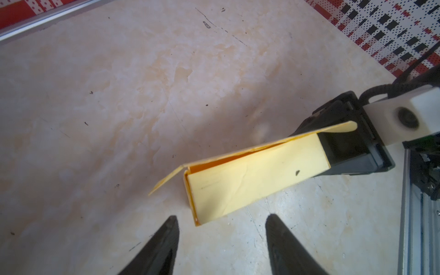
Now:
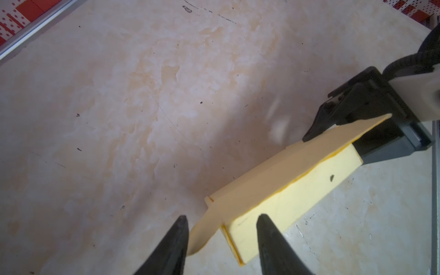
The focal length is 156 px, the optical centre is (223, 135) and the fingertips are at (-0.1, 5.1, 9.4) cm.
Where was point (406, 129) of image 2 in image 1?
[372, 149]
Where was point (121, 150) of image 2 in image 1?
[125, 132]
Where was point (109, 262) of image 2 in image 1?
[93, 236]
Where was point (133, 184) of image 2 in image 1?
[131, 166]
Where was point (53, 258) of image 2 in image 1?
[37, 223]
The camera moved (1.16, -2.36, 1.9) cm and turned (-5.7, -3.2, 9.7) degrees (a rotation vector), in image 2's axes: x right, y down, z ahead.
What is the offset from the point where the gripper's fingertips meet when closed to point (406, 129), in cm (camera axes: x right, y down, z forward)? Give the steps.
Same point in image 1: (372, 149)
Lens distortion: small, but non-square pixels can throw off triangulation
Depth by eye ≈ 16.3 cm
Right of the camera ≈ 19.3 cm
Down from the camera ≈ -0.6 cm
From the fingertips = (right, down, depth) − fingertips = (19.3, -0.6, 16.3) − (-0.1, 5.1, 9.4) = (19.4, -5.7, 6.9) cm
Between the fingers? no
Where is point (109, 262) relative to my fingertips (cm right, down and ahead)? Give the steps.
Same point in image 1: (93, 236)
Lens distortion: small, but non-square pixels can throw off triangulation
Depth by eye ≈ 18.1 cm
Right of the camera ≈ -13.4 cm
Down from the camera ≈ 13.8 cm
From the fingertips = (right, down, depth) − fingertips = (-13.4, 13.8, 18.1) − (-0.1, 5.1, 9.4) = (-13.3, 8.7, 8.7) cm
Between the fingers? no
